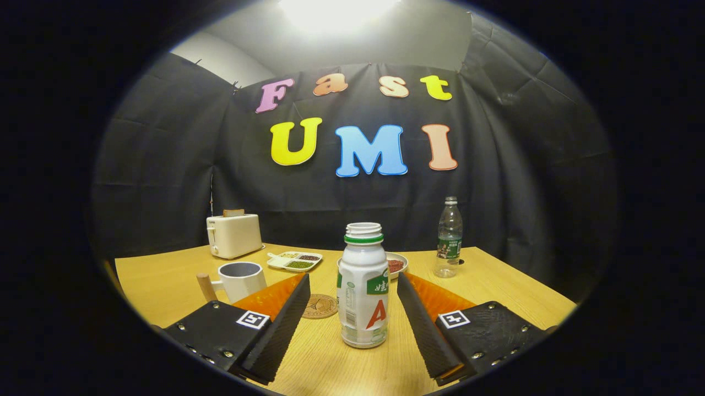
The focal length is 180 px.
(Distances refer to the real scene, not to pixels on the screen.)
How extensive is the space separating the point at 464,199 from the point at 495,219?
8.14 inches

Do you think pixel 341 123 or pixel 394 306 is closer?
pixel 394 306

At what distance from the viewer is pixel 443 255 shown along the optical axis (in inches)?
15.20

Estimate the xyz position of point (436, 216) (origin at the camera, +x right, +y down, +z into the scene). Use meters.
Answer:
(0.386, 0.067, 0.820)

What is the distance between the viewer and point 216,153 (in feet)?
3.430

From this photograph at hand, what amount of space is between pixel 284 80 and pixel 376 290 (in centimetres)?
150.8

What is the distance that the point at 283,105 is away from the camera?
945 mm

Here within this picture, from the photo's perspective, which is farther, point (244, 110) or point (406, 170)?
point (244, 110)

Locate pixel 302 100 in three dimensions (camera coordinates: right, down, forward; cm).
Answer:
(-34.5, -75.8, 92.1)

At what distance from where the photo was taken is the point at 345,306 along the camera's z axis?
0.163m

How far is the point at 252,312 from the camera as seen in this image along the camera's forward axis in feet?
0.220

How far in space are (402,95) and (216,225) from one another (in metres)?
1.163

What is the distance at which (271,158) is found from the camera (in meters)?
0.959

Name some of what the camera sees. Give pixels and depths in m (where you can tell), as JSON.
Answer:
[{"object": "round wooden coaster", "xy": [320, 306], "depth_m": 0.298}, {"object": "clear water bottle", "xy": [449, 238]}, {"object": "small white bottle", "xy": [363, 286], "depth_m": 0.155}, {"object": "cream toaster", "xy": [233, 235], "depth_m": 0.563}, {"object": "white cup", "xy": [241, 279], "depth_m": 0.205}, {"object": "wooden table", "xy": [495, 291], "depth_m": 0.254}]

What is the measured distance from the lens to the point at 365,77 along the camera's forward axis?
33.74 inches

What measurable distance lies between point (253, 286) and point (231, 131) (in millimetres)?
1390

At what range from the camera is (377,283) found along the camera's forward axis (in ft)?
0.515

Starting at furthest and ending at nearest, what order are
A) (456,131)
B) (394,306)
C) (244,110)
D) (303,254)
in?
1. (244,110)
2. (456,131)
3. (303,254)
4. (394,306)
